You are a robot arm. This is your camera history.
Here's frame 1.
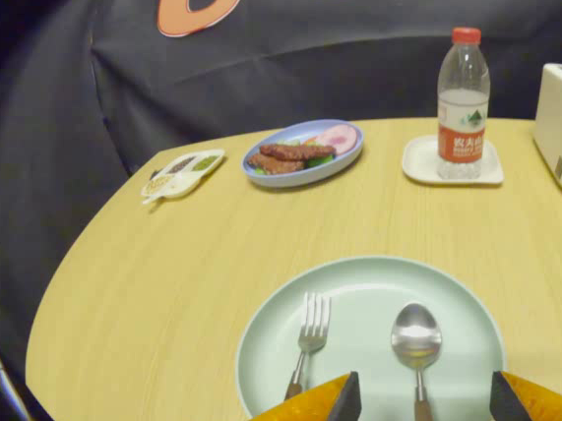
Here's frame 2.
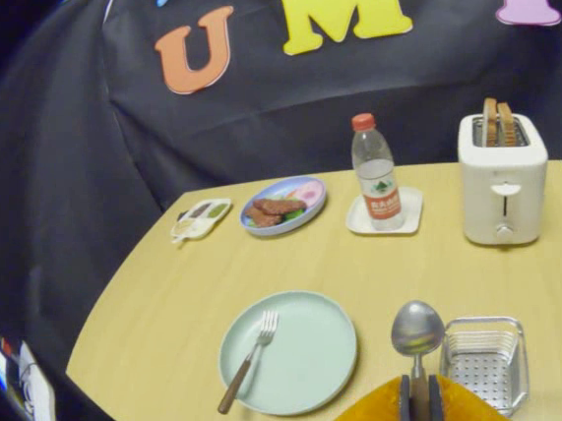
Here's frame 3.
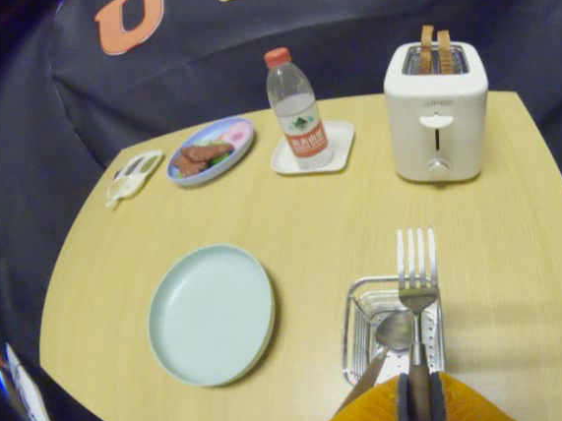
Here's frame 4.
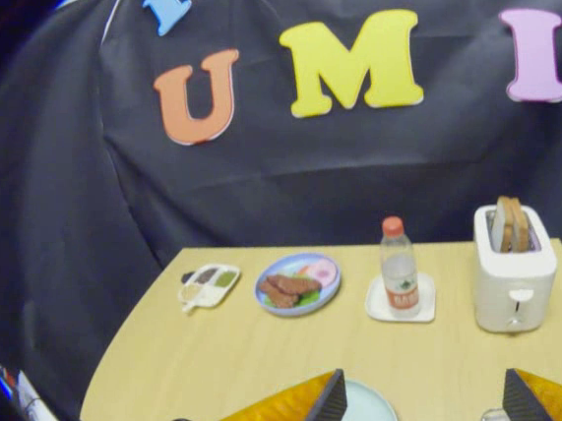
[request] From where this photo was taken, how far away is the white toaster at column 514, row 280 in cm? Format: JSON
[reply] {"value_cm": 33.4}
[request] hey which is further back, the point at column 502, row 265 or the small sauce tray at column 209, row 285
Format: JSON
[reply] {"value": "small sauce tray at column 209, row 285"}
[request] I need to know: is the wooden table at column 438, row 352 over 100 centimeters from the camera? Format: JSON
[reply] {"value": false}
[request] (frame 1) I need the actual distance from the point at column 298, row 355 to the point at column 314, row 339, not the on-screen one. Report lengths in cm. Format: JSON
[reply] {"value_cm": 2.2}
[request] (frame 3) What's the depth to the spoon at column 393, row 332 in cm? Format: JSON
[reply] {"value_cm": 26.1}
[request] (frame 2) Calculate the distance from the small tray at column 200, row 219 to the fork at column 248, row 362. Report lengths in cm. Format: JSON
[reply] {"value_cm": 51.4}
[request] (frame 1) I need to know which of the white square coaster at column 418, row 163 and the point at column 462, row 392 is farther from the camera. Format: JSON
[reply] {"value": "white square coaster at column 418, row 163"}
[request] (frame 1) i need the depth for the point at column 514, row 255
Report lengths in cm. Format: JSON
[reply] {"value_cm": 25.1}
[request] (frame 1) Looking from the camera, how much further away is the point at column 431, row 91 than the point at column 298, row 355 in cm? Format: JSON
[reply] {"value_cm": 37.5}
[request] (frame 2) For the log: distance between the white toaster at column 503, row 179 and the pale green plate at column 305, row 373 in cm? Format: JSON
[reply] {"value_cm": 38.0}
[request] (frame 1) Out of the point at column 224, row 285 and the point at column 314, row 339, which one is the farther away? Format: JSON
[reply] {"value": "point at column 224, row 285"}
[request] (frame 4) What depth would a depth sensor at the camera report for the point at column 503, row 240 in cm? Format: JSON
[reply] {"value_cm": 39.7}
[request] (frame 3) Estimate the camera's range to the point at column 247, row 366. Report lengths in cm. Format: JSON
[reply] {"value_cm": 30.7}
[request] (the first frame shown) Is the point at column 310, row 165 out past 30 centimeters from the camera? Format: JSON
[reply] {"value": true}
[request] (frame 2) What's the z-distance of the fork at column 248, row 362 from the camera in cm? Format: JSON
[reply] {"value_cm": 38.8}
